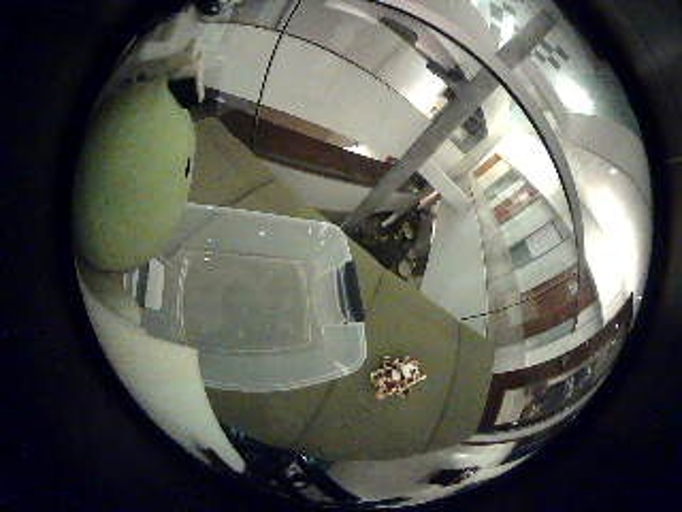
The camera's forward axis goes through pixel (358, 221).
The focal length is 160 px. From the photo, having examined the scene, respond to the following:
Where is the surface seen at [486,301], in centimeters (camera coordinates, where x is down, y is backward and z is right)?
(131.1, -187.4, 194.1)

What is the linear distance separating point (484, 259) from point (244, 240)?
366.6 centimetres

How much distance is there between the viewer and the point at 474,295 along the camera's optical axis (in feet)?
7.079

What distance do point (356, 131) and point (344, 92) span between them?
102.4 cm

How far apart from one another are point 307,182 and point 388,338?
4419 millimetres

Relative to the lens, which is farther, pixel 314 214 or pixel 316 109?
pixel 316 109

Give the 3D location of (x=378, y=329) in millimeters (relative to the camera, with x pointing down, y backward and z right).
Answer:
(372, -460, 55)

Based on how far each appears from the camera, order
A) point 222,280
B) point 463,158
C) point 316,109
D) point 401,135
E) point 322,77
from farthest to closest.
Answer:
point 463,158
point 401,135
point 316,109
point 322,77
point 222,280

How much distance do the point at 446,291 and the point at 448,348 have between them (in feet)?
8.675

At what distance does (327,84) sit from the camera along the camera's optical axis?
2.189 meters

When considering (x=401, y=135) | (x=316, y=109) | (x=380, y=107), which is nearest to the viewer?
(x=316, y=109)

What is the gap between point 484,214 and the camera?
3671 mm

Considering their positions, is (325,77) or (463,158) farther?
(463,158)

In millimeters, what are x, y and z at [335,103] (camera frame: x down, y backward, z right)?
(-2125, -2584, -486)

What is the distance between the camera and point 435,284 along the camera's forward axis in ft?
10.129

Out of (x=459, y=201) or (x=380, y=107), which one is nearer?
(x=380, y=107)

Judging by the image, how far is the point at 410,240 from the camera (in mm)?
5642

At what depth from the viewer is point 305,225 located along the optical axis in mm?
332

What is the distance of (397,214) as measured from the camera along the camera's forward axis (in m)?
6.363

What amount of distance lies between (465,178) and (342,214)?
4.885 meters

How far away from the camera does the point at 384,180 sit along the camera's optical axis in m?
5.083

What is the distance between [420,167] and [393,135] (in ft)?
4.348

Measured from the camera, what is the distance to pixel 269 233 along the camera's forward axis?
1.065 ft
